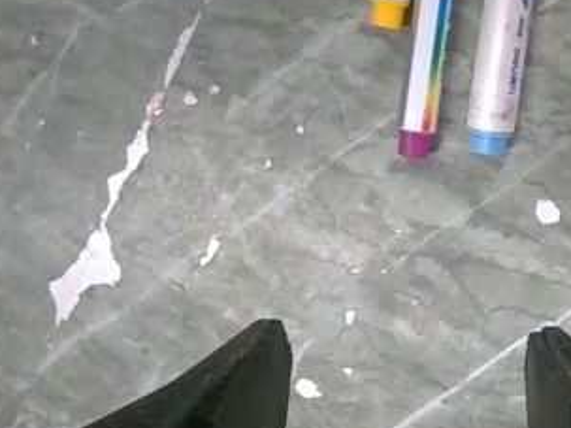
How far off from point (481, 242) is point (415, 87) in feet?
0.160

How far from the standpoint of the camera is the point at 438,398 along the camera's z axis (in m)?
0.246

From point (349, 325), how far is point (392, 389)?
24mm

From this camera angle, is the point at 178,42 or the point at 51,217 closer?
the point at 178,42

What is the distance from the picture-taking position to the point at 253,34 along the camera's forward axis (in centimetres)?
24.5

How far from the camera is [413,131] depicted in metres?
0.222

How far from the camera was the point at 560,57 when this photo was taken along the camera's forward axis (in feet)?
0.699

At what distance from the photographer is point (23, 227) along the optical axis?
288 mm

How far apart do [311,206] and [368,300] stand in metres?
0.033

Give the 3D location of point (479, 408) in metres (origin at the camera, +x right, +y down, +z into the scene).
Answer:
(0.059, 0.059, 0.241)

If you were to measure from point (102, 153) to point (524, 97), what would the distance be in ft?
0.436

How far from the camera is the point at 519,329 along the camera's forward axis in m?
0.232

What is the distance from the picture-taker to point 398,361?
24.8 cm

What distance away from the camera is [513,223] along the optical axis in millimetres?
226

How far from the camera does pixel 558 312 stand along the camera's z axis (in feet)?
0.744

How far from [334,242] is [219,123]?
0.050m

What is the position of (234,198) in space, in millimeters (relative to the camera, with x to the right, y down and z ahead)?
(-14, -4, 258)

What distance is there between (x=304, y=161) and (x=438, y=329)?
2.52 inches

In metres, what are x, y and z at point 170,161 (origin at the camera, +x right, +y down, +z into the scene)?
(-0.034, -0.016, 0.263)
